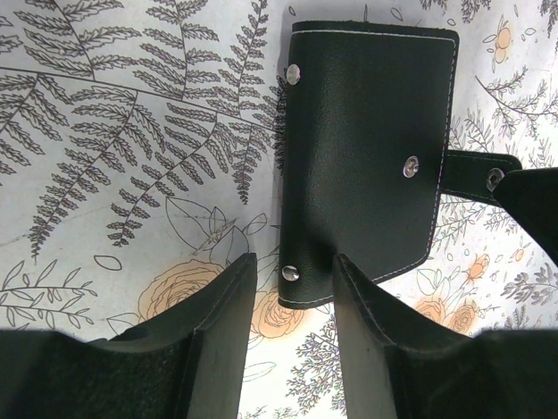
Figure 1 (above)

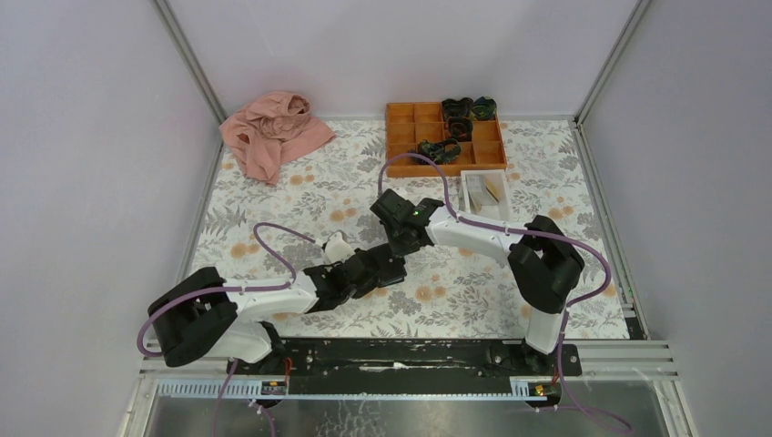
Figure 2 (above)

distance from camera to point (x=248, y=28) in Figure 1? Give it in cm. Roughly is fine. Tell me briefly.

Maybe 12 cm.

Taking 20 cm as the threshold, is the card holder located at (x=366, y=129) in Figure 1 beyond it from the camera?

no

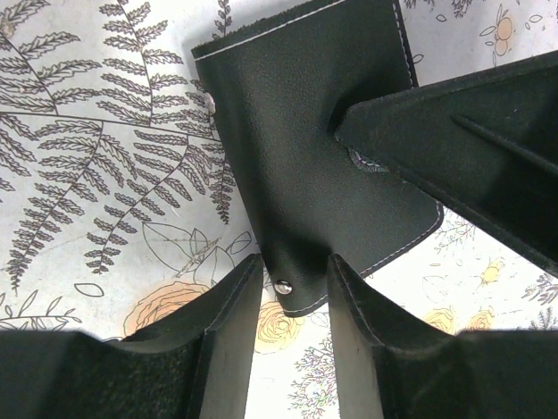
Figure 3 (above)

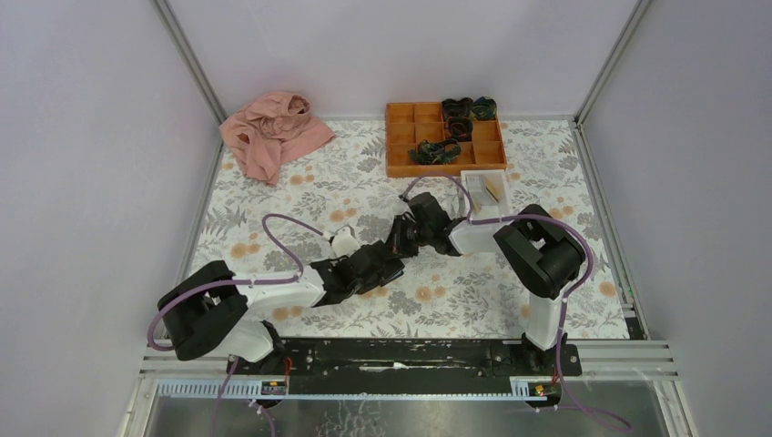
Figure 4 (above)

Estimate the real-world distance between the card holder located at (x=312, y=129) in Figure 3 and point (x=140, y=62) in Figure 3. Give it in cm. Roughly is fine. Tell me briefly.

About 6 cm, straight-line.

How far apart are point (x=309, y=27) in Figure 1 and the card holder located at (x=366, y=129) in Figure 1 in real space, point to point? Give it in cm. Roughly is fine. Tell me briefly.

Around 4 cm.

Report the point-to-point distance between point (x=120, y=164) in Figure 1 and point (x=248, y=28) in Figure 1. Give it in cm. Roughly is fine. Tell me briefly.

Roughly 6 cm.

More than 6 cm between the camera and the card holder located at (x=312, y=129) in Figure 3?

yes

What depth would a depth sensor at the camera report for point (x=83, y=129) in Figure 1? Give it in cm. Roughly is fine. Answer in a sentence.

Point (x=83, y=129) in Figure 1 sits about 11 cm away.

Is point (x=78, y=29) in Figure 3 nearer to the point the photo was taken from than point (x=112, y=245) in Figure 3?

yes

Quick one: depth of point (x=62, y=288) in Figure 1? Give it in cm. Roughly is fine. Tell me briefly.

12 cm from the camera.

